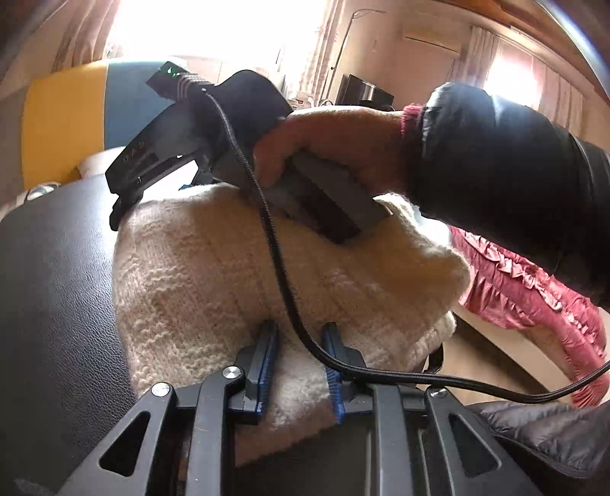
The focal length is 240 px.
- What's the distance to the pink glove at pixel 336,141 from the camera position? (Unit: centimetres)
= 12.3
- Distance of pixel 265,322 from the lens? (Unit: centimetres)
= 11.1
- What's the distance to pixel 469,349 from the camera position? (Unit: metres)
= 0.906
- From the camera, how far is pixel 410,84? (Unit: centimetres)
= 191.3
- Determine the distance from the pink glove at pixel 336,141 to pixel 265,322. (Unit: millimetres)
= 108
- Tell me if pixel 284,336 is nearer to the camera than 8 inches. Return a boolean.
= true
